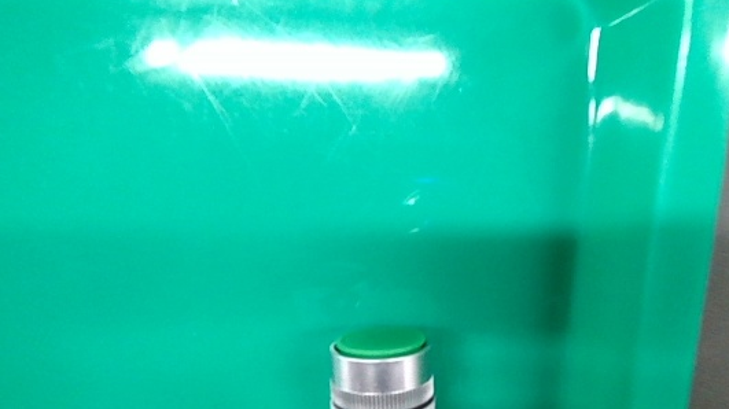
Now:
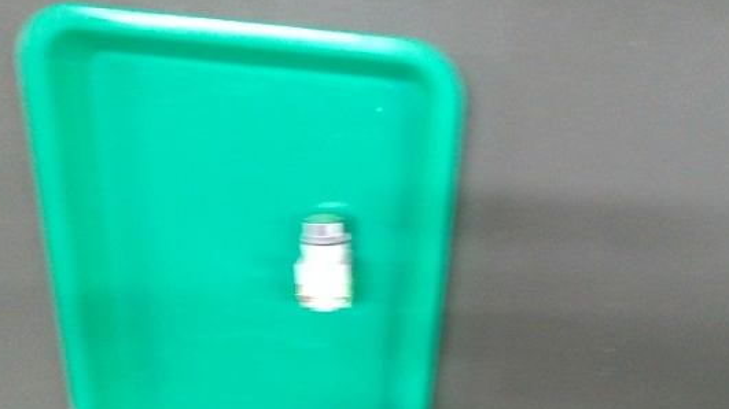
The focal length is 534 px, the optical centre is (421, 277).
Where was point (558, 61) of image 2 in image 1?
out of view
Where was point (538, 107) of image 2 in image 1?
out of view
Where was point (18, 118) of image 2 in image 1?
out of view
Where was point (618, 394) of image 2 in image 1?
out of view
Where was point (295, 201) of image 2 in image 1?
[301, 291]
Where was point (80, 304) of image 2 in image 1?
out of view
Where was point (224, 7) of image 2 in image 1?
out of view
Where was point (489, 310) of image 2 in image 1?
out of view
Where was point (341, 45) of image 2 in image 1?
out of view
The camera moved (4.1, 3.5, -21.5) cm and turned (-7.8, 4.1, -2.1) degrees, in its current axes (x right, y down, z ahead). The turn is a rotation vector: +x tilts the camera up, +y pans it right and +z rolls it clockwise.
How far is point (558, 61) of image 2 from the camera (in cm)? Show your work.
Match in image 1: out of view, so can't triangulate
Depth ~ 34.3 cm
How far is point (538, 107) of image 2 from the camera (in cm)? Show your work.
Match in image 1: out of view, so can't triangulate
Depth ~ 35.3 cm
